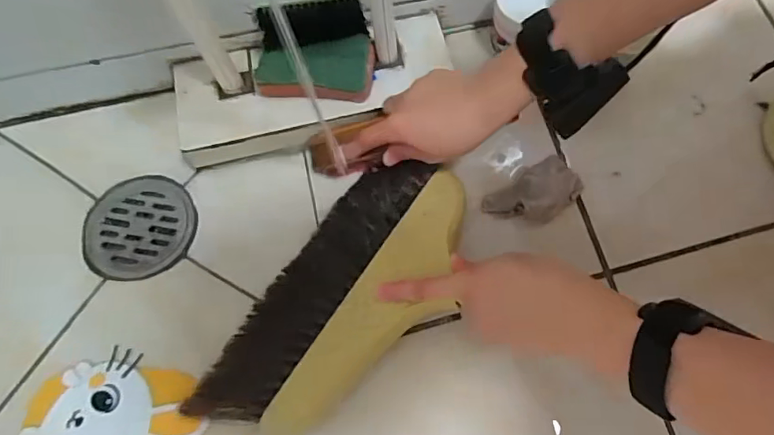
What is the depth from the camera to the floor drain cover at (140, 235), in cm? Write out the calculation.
Edges: (82, 228), (197, 228)
Physical span across the view ≈ 11.0 cm
Span in the image = 197 − 82 = 115 px
Focal length ≈ 510 px
Depth = focal length × physical span / span in the image = 510 × 11.0 / 115 = 48.8 cm
